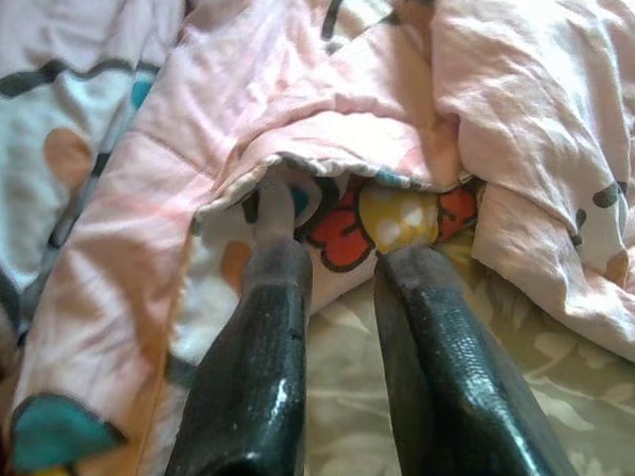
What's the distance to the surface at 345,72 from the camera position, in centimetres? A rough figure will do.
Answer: about 29 cm
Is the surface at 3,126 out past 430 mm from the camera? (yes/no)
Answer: no
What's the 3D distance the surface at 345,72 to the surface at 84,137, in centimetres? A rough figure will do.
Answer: about 17 cm
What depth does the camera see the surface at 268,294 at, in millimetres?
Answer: about 71 mm
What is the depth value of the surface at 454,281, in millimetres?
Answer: about 78 mm
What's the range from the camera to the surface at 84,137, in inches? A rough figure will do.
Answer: about 9 in
